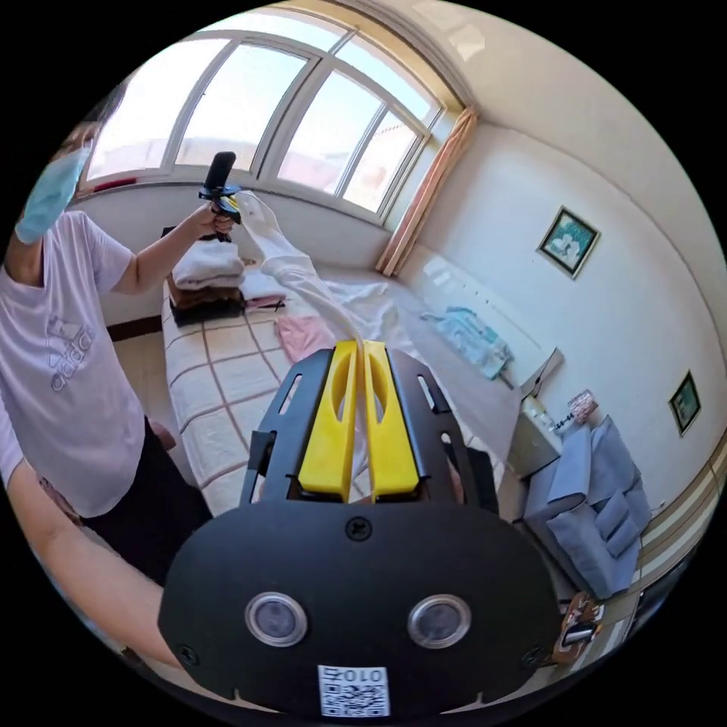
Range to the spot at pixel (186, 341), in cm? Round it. 63
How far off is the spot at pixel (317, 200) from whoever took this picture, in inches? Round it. 52
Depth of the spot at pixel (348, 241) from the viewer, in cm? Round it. 176
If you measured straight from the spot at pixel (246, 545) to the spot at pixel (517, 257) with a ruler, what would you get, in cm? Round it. 236
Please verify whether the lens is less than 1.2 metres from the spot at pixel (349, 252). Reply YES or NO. NO.
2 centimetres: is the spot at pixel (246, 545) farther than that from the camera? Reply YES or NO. YES.
